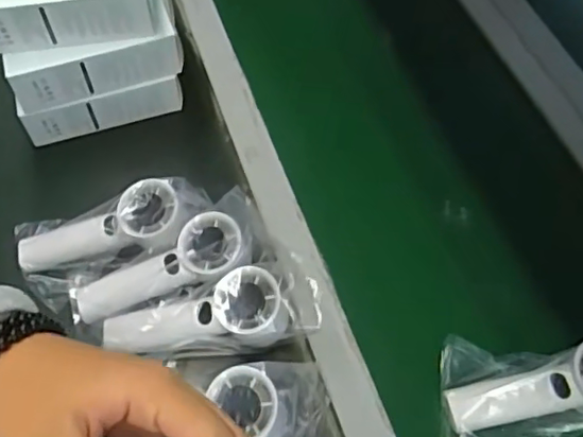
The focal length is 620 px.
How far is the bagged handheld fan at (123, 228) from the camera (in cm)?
58.0
